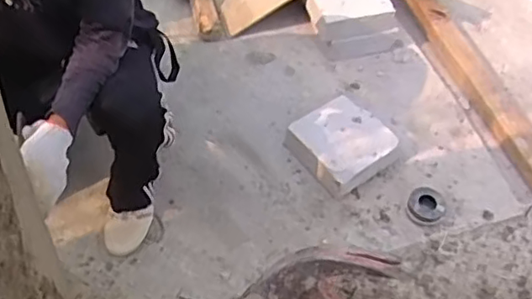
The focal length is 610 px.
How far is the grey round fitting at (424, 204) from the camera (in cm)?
141.2
